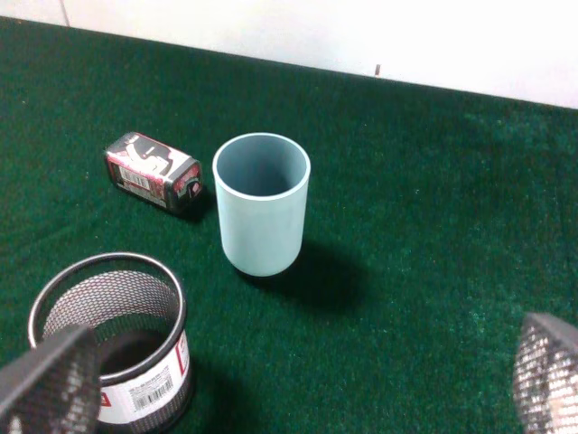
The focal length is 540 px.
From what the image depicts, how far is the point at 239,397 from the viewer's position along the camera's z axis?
38.8 cm

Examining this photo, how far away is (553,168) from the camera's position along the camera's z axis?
56.0cm

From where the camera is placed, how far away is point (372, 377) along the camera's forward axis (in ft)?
1.314

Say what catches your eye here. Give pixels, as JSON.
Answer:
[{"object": "mesh cup", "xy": [113, 348]}]

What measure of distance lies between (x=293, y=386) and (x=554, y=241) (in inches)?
10.85

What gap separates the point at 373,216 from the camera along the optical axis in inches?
20.04

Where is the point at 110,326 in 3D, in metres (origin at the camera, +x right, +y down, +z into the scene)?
(-0.127, 0.076, 0.393)

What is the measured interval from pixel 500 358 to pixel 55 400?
0.380 meters

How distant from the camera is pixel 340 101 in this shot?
2.065 ft

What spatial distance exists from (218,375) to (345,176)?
9.46 inches

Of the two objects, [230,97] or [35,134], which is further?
[230,97]

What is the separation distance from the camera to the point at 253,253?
425 mm

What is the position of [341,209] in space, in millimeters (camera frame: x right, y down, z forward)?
(52, -10, 514)

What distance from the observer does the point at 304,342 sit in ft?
1.373

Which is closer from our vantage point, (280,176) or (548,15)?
(280,176)

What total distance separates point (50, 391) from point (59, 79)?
2.025ft

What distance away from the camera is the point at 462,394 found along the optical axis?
0.394 meters

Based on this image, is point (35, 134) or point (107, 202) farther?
point (35, 134)
